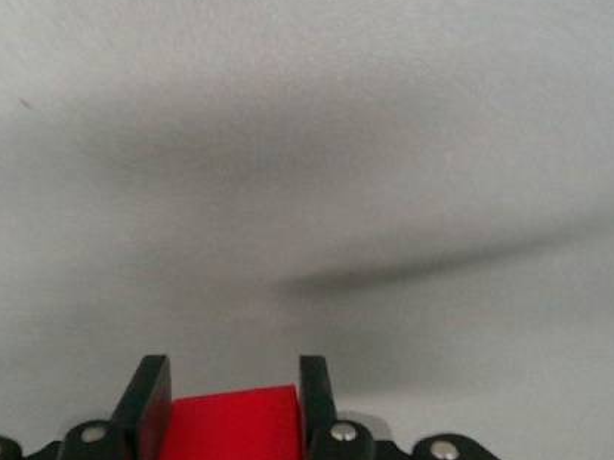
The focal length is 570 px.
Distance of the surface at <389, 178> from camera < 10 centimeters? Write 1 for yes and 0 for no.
0
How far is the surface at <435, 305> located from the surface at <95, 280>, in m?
0.120 meters
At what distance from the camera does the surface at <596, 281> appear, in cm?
20.0 centimeters
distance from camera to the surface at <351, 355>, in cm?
21.2 centimeters
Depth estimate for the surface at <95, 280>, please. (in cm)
20.0 centimeters
